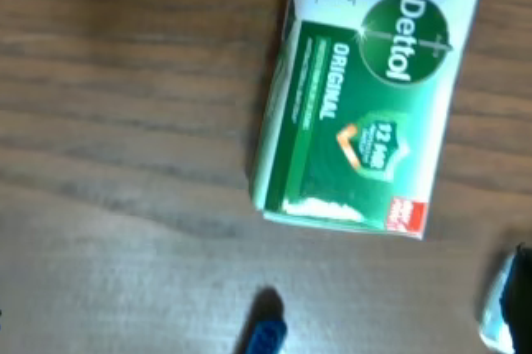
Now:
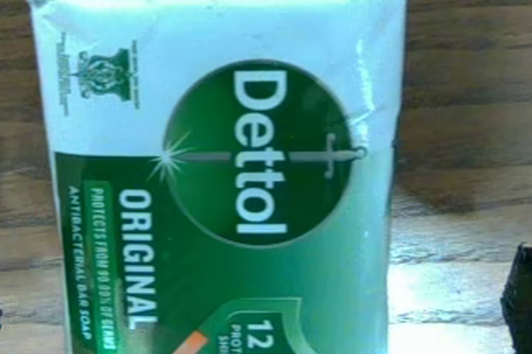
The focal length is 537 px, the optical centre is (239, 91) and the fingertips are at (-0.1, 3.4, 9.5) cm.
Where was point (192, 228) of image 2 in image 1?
[365, 69]
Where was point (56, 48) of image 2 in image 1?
out of view
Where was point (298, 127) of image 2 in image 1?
[425, 29]
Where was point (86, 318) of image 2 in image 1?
[296, 110]
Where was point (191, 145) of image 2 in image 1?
[374, 27]
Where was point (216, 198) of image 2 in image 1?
[380, 56]
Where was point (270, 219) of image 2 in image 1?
[403, 72]
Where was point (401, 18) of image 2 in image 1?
out of view
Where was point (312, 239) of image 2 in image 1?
[420, 87]
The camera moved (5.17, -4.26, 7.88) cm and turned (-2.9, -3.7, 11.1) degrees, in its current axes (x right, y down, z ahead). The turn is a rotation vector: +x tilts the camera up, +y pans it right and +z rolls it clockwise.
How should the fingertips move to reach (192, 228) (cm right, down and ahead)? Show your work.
Same point in image 1: (365, 69)
Lens distortion: small
Corrected for the turn = (365, 69) rotated by (2.9, 3.7, -11.1) degrees = (393, 13)
Parallax in y = 13 − 228 = -215 px
Pixels from centre = 13 − 91 = -78 px
Depth = (focal length × move down − pixels from centre × move ahead) / parallax = (537 × (-4.26) − (-78) × 7.88) / (-215) = (-2287.62 − (-614.64)) / (-215) = -1672.98 / (-215) = 7.8 cm
Right of the camera = (x − centre x) × depth / focal length = (192 − 239) × 7.8 / 537 = -0.7 cm
Down from the camera = (y − centre y) × depth / focal length = (228 − 91) × 7.8 / 537 = 2.0 cm
Offset = (right, down, depth) − fingertips = (-0.7, 2.0, 7.8) − (-0.1, 3.4, 9.5) = (-0.6, -1.4, -1.7) cm
Between the fingers? no
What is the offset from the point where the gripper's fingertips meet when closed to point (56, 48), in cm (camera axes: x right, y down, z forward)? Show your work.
Same point in image 1: out of view, so can't triangulate
Depth by eye ≈ 7.7 cm
Right of the camera = (x − centre x) × depth / focal length = (56 − 239) × 7.7 / 537 = -2.6 cm
Down from the camera = (y − centre y) × depth / focal length = (48 − 91) × 7.7 / 537 = -0.6 cm
Offset = (right, down, depth) − fingertips = (-2.6, -0.6, 7.7) − (-0.1, 3.4, 9.5) = (-2.5, -4.0, -1.8) cm
Between the fingers? no
